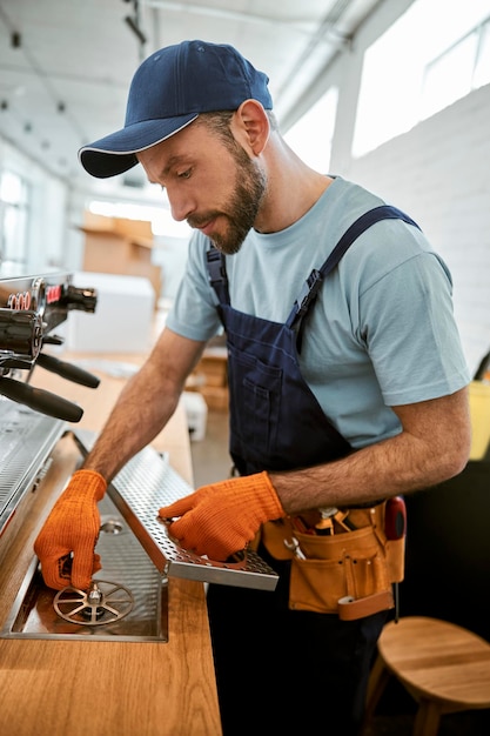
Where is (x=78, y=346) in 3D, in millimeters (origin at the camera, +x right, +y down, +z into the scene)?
(-907, -118, 3041)

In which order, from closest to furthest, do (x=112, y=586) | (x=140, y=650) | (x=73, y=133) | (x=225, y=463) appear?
(x=140, y=650) → (x=112, y=586) → (x=225, y=463) → (x=73, y=133)

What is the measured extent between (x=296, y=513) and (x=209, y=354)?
4.38m

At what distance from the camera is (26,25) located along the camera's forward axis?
5312 mm

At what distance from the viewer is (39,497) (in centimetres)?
114

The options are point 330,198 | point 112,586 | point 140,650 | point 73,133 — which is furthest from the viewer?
point 73,133

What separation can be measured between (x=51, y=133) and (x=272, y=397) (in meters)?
10.1

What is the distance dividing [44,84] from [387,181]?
200 inches

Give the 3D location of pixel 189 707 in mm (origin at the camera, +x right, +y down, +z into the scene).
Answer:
(-65, 398, 656)

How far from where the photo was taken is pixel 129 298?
306 centimetres

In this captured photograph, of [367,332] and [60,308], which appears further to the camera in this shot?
[60,308]

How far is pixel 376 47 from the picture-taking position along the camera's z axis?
4645 millimetres

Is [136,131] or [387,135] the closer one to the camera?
[136,131]

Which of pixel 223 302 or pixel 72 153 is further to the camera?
pixel 72 153

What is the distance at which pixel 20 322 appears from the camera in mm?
726

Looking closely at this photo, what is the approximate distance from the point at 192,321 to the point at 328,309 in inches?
17.9

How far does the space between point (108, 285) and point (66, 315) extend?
6.18ft

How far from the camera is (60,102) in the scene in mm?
7871

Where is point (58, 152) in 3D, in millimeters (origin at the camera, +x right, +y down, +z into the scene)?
(-3695, -4264, 11062)

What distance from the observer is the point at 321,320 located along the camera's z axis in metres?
1.05

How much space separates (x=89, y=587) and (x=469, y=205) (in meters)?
2.87

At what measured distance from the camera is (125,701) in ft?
2.14

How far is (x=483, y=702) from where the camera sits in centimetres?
153
